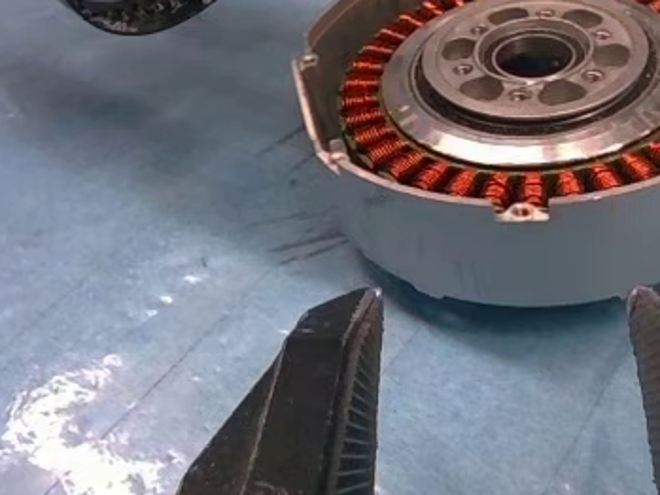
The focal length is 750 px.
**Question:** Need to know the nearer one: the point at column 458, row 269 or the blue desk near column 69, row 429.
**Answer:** The point at column 458, row 269.

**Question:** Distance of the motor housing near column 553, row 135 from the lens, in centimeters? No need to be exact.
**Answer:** About 13 cm.

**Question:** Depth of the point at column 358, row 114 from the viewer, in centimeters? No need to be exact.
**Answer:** About 15 cm.

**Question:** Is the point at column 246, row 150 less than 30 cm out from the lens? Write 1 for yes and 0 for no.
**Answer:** 1

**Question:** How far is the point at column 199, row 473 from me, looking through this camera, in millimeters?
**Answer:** About 67 mm.

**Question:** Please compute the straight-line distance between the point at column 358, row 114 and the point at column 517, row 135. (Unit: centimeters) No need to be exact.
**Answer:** About 3 cm.

